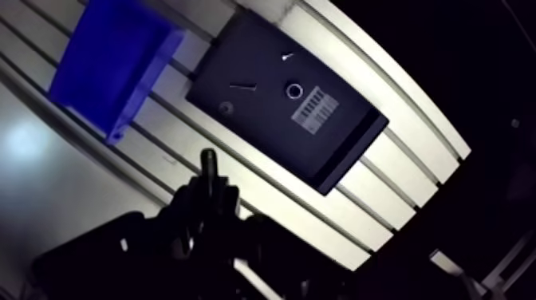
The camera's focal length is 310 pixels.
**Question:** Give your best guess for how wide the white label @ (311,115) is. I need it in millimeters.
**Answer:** 49 mm

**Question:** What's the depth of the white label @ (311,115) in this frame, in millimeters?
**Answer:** 365 mm

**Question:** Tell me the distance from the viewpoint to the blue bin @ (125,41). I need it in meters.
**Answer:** 0.335 m

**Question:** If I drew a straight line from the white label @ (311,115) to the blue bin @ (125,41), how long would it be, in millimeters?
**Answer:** 251 mm

